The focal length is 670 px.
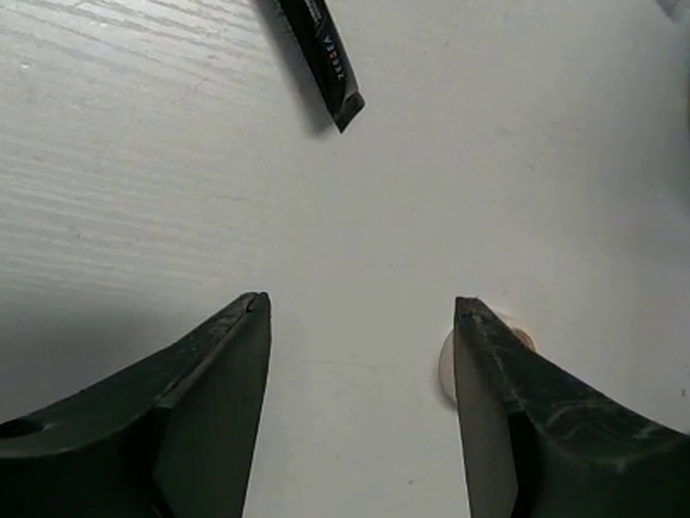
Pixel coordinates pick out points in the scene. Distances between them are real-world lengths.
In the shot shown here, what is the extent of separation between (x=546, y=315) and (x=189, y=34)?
222mm

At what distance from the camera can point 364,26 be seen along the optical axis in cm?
26.4

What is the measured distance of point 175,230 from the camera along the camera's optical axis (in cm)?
24.5

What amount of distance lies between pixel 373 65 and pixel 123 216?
11.4 centimetres

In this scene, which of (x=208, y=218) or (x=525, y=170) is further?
(x=525, y=170)

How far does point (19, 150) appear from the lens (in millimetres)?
217

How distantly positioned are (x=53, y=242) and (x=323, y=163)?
4.05 inches

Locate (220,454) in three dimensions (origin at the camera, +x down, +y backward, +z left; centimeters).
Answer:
(3.1, -10.9, 2.0)

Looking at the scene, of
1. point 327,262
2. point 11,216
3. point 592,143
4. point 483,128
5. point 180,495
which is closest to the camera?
point 180,495

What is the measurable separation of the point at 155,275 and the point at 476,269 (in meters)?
0.149

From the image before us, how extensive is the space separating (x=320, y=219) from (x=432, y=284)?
0.217 ft

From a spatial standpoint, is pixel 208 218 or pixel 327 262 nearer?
pixel 208 218

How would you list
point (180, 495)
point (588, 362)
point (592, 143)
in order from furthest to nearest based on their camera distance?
1. point (588, 362)
2. point (592, 143)
3. point (180, 495)

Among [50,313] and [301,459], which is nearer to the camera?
[50,313]

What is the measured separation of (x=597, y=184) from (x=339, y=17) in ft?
0.557

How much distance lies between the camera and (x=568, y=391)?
0.089 meters

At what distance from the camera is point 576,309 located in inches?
13.97

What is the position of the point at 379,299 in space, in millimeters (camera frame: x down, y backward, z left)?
(18, -293, -16)

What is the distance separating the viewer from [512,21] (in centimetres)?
29.8

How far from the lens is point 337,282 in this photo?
28.2 centimetres

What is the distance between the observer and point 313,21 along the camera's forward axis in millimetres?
235

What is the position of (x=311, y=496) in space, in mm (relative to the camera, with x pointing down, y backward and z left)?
(104, -297, 14)

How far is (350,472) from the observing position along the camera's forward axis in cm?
30.4
